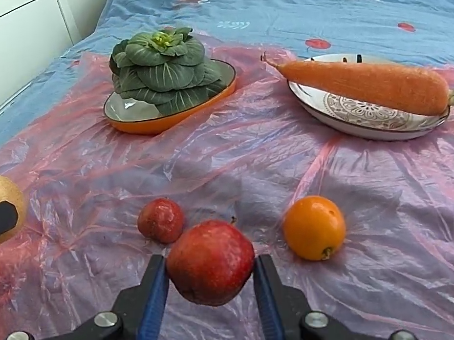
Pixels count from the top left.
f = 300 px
<question>Which way along the image's horizontal axis does the red apple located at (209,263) need to go to meet the orange located at (315,228)? Select left or right.
A) right
B) left</question>
<answer>A)</answer>
<question>Tell me whether the red apple has to head closer to the camera or farther from the camera to reach the orange located at (315,228).
A) closer
B) farther</question>
<answer>B)</answer>
<question>in the photo, does the red apple have to go down or up to get to the patterned plate located at (366,116)?
A) down
B) up</question>
<answer>B)</answer>
<question>Left or right: which way does the orange located at (315,228) travel to reach the carrot in this shot?
A) left
B) right</question>
<answer>B)</answer>
<question>Seen from the wrist camera, is moving the red apple toward the patterned plate located at (366,116) a move to the right or to the left?
A) left
B) right</question>
<answer>B)</answer>
